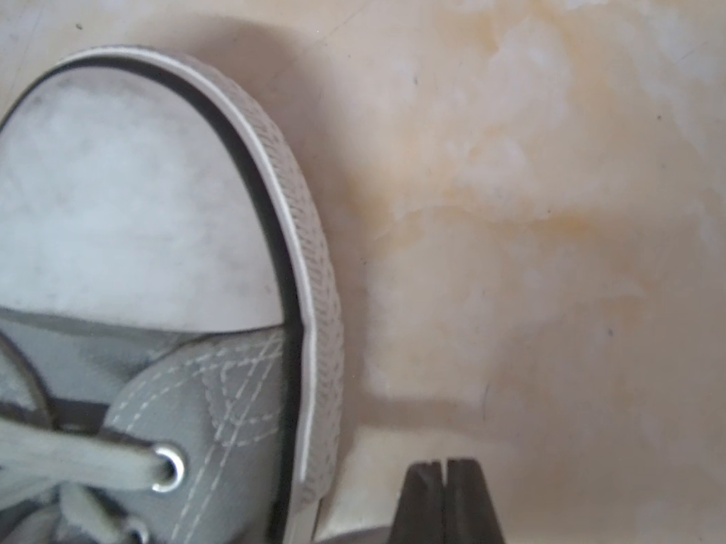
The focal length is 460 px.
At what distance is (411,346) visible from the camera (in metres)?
0.13

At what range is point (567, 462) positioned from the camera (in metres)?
0.12

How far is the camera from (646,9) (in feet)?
0.40

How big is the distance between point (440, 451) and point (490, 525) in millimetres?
51

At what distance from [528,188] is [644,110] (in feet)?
0.13

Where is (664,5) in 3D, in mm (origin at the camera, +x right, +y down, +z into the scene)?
(89, -74, 120)

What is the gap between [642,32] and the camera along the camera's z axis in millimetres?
121

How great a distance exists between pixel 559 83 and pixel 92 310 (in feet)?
0.41

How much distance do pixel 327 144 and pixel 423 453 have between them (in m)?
0.09

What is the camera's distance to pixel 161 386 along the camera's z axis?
100 millimetres

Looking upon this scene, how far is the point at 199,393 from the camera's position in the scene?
0.331ft

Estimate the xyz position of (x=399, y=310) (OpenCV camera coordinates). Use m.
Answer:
(0.011, 0.010, 0.131)

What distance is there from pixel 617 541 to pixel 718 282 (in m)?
0.07

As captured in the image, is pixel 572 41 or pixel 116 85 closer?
pixel 116 85

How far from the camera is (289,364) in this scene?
0.11 m

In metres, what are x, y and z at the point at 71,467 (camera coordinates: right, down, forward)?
(-0.053, 0.034, 0.100)

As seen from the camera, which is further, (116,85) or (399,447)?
(399,447)

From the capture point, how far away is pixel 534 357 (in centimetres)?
12.5

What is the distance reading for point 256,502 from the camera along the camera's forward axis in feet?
0.35

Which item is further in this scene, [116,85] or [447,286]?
[447,286]

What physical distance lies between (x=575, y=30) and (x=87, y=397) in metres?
0.15
